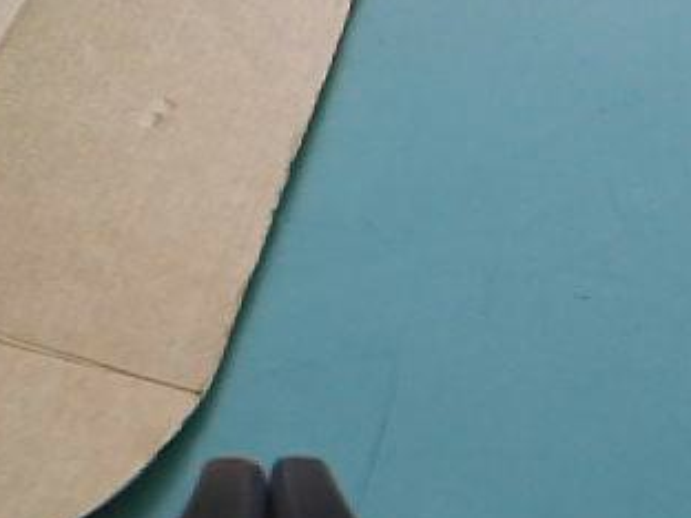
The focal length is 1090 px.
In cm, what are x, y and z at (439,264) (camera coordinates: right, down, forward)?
(2.5, 0.1, 29.9)

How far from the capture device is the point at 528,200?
1.037ft

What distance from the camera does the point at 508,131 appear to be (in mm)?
331

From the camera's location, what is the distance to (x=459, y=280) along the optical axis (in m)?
0.297

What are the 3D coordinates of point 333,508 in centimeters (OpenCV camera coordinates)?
(-0.1, 2.4, 10.4)

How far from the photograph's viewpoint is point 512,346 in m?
0.287

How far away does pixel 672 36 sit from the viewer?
1.189ft

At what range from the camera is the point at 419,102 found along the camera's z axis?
1.091 feet

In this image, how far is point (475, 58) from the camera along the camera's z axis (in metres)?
0.347

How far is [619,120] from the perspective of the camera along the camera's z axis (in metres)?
0.339

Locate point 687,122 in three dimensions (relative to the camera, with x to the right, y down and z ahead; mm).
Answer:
(102, -41, 341)

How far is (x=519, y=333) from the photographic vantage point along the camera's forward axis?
0.290 m
